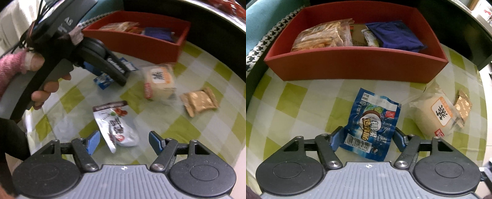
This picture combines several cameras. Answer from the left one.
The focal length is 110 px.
### Give me the direct distance from the white snack packet @ column 117, row 127 to point column 173, row 65. [millimeters] No need to be exact.
169 millimetres

### Now find how far point column 192, row 116 is from point column 81, row 95. [millimeters] No need to be exact.
231 millimetres

### From where this photo was taken, how far away is the white snack packet @ column 117, row 127 in millimeters? No need to be exact.
184 millimetres

### If I'm looking through this camera, how far away is point column 202, row 66 in millimeters? No need to be exact.
223 millimetres

### Estimate the true distance between point column 117, row 62 and point column 170, row 155. [millimeters] No need to be exact.
118 millimetres

### What's the straight distance from point column 202, row 66 over to point column 123, row 111 in millimeters? No need to be exact.
227 millimetres

### What's the camera's distance to point column 81, row 95 in millimeters? No need to be exact.
244 millimetres

